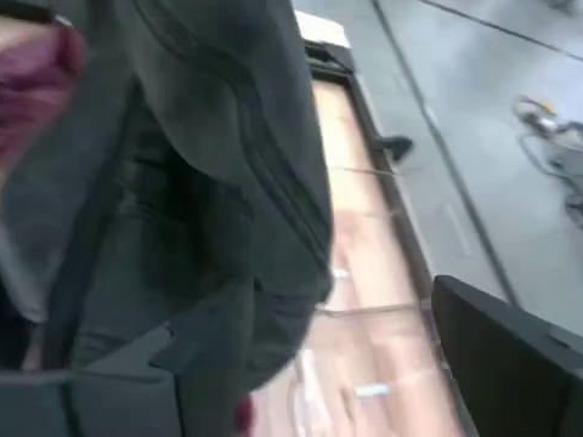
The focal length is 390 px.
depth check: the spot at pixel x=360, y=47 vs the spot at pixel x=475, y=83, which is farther spot at pixel x=475, y=83
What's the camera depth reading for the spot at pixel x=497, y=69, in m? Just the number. 3.08
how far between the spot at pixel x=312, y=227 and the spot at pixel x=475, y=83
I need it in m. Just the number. 3.17
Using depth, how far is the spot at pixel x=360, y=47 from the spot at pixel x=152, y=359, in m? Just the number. 2.64
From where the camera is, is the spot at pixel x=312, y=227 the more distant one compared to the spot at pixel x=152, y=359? Yes
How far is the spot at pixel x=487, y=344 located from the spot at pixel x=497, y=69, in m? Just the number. 3.62
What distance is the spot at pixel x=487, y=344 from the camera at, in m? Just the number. 0.08
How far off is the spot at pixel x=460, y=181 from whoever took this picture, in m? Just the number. 2.16
